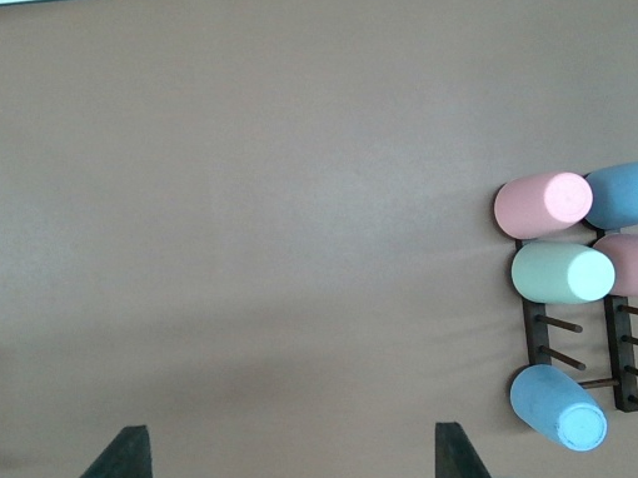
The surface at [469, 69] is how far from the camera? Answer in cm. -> Maybe 62.2cm.
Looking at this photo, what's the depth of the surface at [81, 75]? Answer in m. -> The depth is 0.624m.
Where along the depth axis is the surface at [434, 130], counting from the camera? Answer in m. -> Roughly 0.621m from the viewpoint.
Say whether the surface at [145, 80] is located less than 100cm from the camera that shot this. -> yes
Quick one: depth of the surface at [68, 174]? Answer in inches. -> Somewhere near 24.5in.
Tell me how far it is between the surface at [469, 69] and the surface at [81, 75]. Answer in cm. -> They're about 49.5cm apart.
